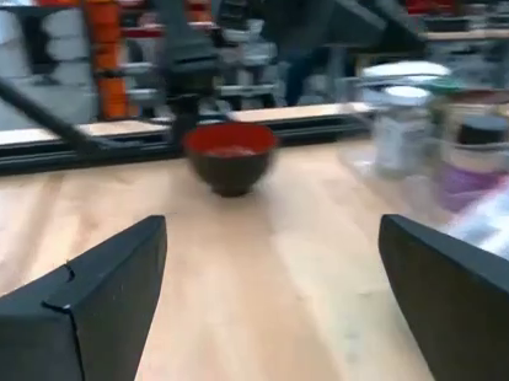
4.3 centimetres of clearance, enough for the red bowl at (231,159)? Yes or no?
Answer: No.
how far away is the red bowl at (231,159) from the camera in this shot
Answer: Somewhere near 17.1 inches.
